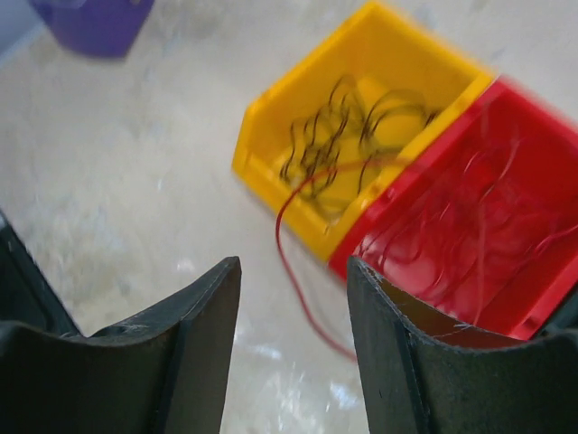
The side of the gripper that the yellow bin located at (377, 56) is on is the right.
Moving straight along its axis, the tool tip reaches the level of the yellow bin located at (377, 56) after 23.4 cm.
